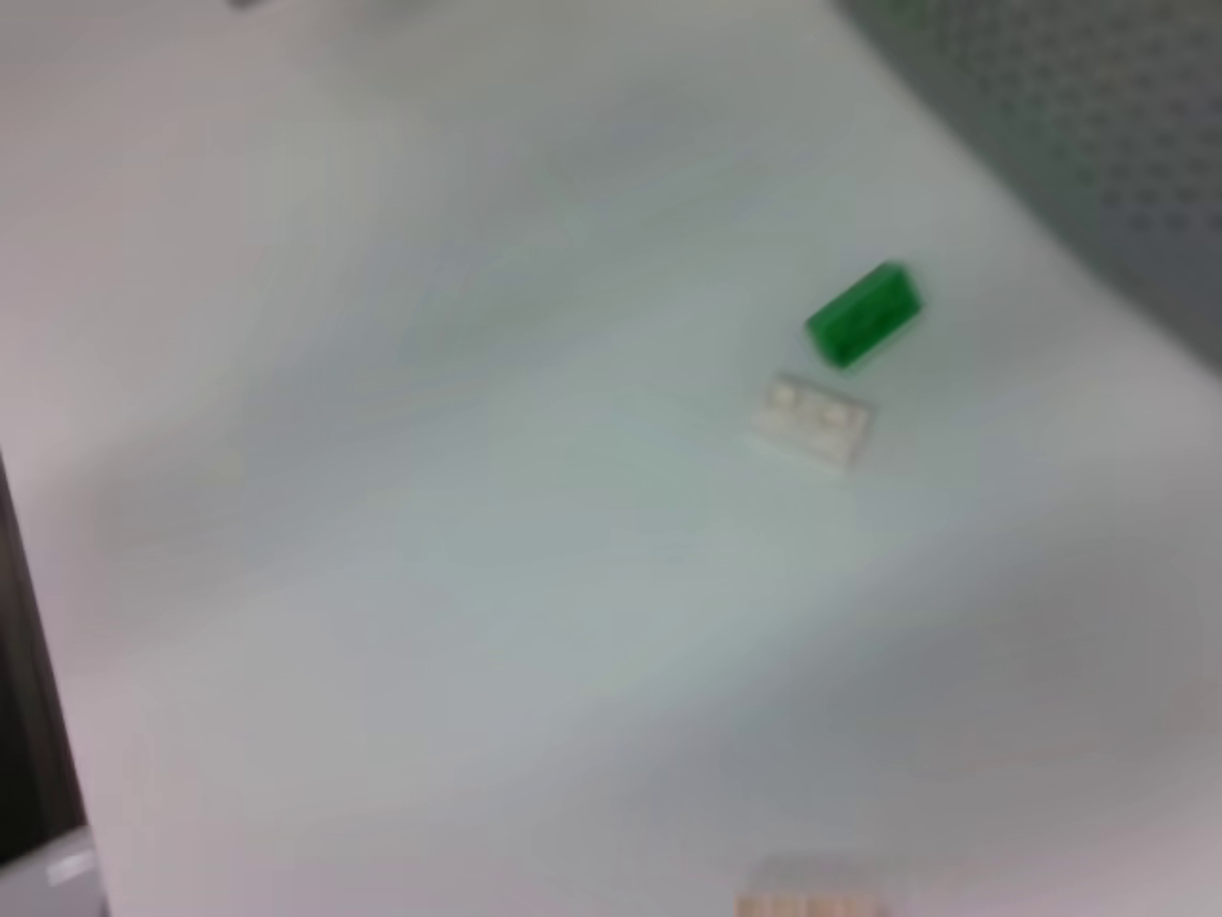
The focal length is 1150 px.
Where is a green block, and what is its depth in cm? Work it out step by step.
Position in the image: (881, 304)
Edges: (820, 349), (910, 281)
Apparent size = √((910 − 820)² + (349 − 281)²) = 113 px
Real size ≈ 3.4 cm
Depth = focal length × real size / apparent size = 1150 × 3.4 / 113 = 34.6 cm
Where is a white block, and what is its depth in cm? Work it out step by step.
Position in the image: (799, 415)
Edges: (764, 399), (860, 442)
Apparent size = √((860 − 764)² + (442 − 399)²) = 105 px
Real size ≈ 3.1 cm
Depth = focal length × real size / apparent size = 1150 × 3.1 / 105 = 34.0 cm
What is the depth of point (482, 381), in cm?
36.1
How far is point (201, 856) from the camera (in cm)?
30.4
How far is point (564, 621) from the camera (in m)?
0.318
